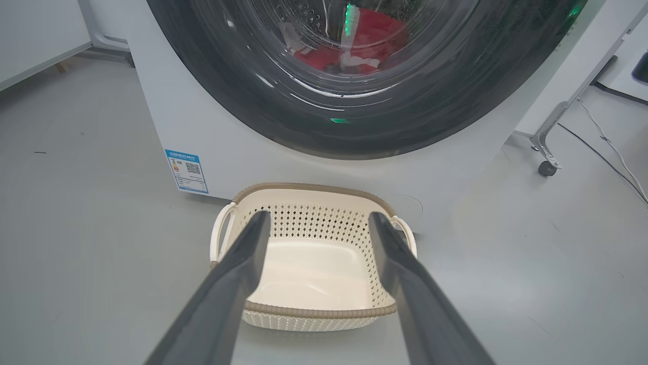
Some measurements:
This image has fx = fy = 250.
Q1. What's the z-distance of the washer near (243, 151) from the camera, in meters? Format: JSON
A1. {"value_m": 0.441}

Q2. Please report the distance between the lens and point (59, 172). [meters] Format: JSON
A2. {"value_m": 0.538}

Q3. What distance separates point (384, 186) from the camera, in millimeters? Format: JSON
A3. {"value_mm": 470}

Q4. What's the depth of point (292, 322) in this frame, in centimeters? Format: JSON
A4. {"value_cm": 33.0}

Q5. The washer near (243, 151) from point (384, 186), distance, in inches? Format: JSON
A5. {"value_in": 10.5}

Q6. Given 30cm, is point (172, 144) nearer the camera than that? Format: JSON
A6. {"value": false}

